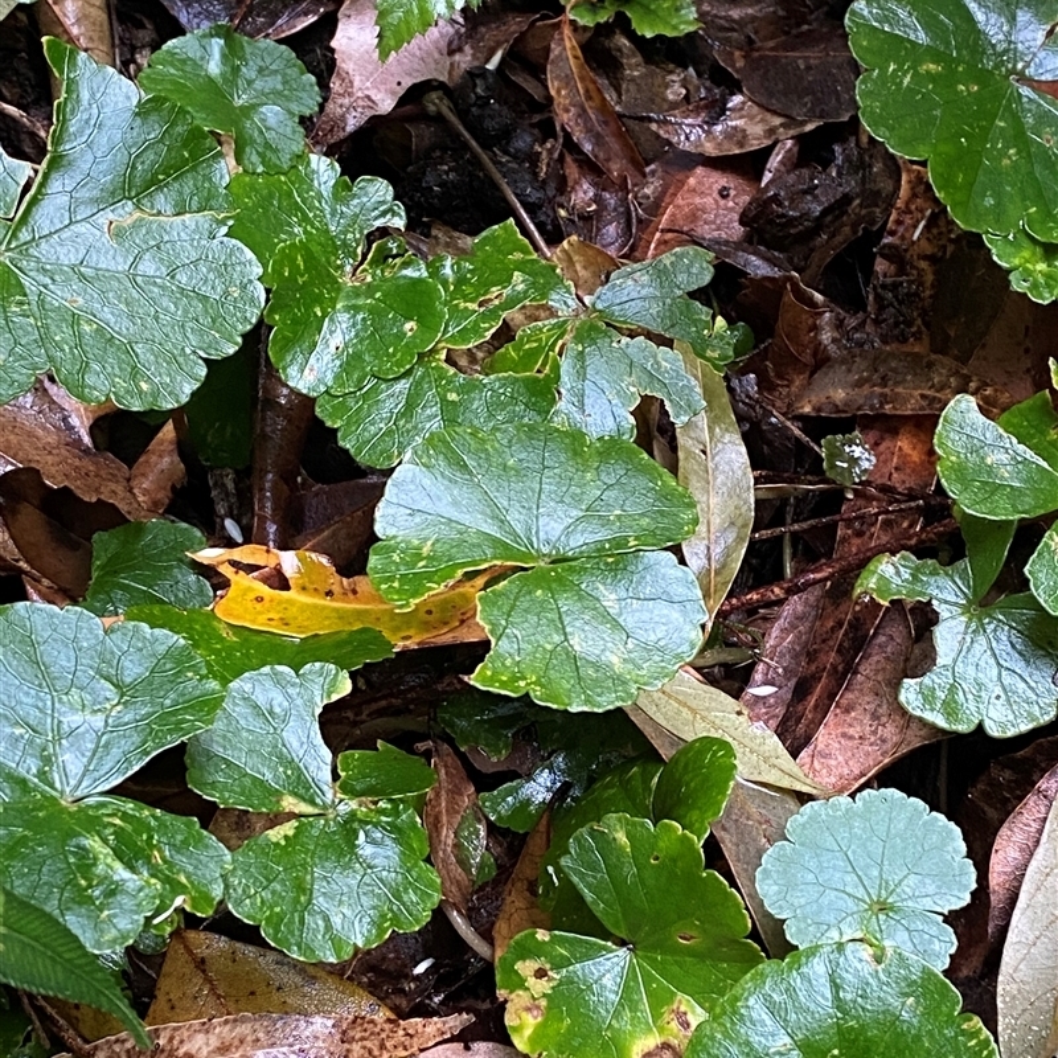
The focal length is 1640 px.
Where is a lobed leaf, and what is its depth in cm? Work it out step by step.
Location: (868, 874)
Endpoints: (762, 866), (971, 882)
Size in the image = √((971 - 762)² + (882 - 866)²) = 210 px
Physical size ≈ 4.9 cm
Depth = focal length · physical size / size in the image = 1640 · 4.9 / 210 = 38.3 cm
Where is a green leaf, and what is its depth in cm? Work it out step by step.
Location: (569, 552)
Endpoints: (400, 467), (693, 650)
Size in the image = √((693 - 400)² + (650 - 467)²) = 345 px
Physical size ≈ 8.1 cm
Depth = focal length · physical size / size in the image = 1640 · 8.1 / 345 = 38.5 cm
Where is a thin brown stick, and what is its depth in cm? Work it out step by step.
Location: (831, 571)
Endpoints: (717, 611), (955, 524)
Size in the image = √((955 - 717)² + (611 - 524)²) = 253 px
Physical size ≈ 6.8 cm
Depth = focal length · physical size / size in the image = 1640 · 6.8 / 253 = 44.1 cm
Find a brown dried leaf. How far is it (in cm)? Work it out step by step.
Location: (247, 983)
Endpoints: (160, 975), (390, 1015)
Size in the image = √((390 - 160)² + (1015 - 975)²) = 233 px
Physical size ≈ 5.5 cm
Depth = focal length · physical size / size in the image = 1640 · 5.5 / 233 = 38.7 cm
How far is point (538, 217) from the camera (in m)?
0.509
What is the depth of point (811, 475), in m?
0.465
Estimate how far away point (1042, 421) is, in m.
0.422
